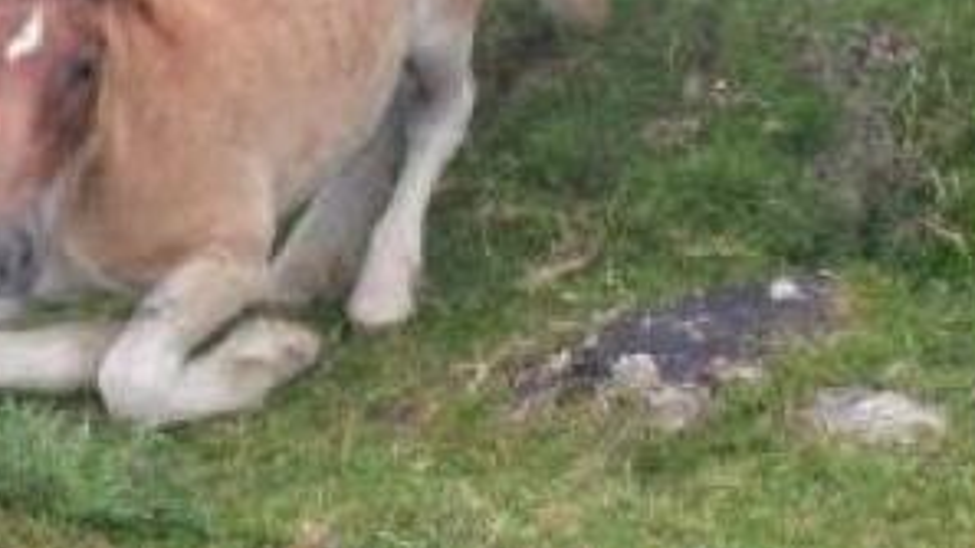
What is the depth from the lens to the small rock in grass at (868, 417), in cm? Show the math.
Opposite edges: (806, 412), (946, 422)
Real span across the view: about 30.0 cm
Span in pixels = sqrt((946 - 806)^2 + (422 - 412)^2) = 140 px
Focal length: about 2440 px
Distance = focal length * real span / span in pixels = 2440 * 30.0 / 140 = 522.9 cm
